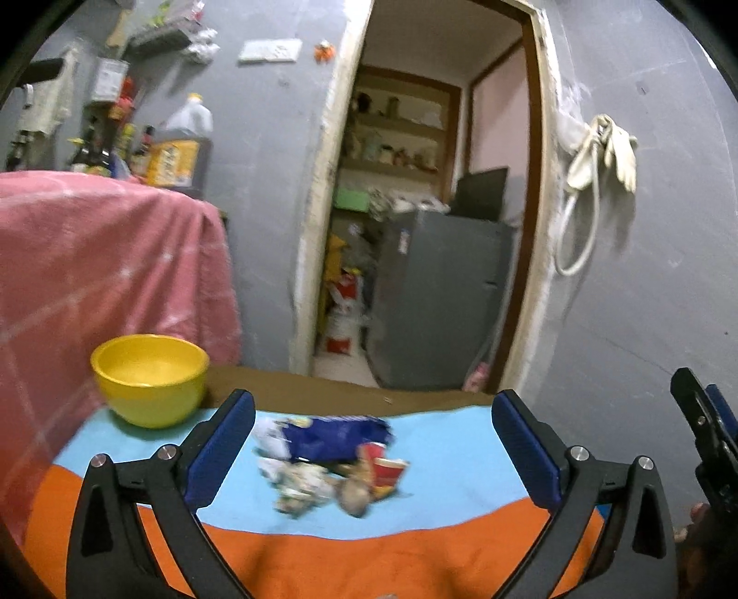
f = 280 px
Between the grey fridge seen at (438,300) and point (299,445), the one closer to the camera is point (299,445).
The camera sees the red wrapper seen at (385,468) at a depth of 19.7 cm.
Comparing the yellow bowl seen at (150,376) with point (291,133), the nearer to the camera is the yellow bowl seen at (150,376).
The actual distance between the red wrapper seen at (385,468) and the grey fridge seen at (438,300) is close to 100.9 cm.
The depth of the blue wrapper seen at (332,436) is 23.6 cm.
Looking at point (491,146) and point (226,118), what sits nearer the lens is point (226,118).
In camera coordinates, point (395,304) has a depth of 119.6 cm.
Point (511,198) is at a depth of 117.6 cm.
